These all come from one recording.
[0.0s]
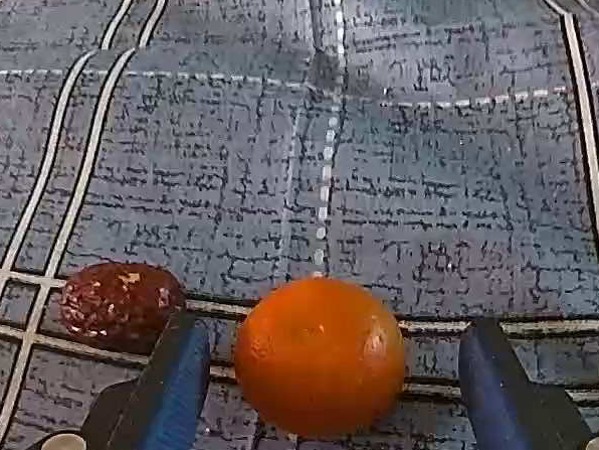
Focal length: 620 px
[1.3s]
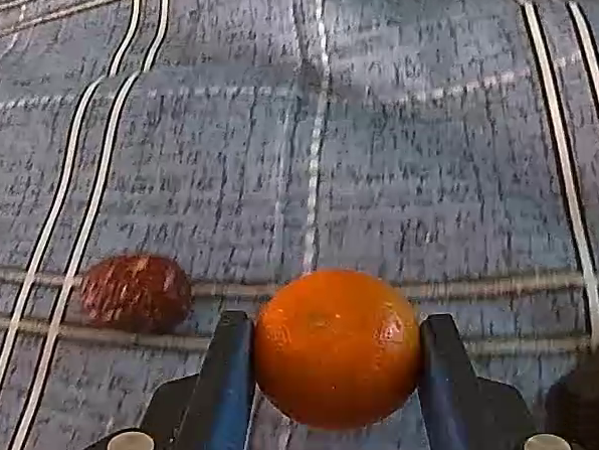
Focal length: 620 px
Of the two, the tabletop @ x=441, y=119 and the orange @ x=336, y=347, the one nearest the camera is the orange.
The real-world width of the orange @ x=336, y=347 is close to 1.2 inches.
